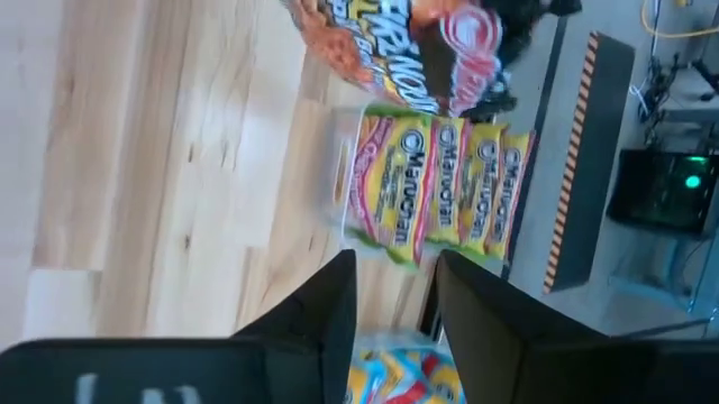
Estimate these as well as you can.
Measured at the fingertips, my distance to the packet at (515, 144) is 30.0 cm.
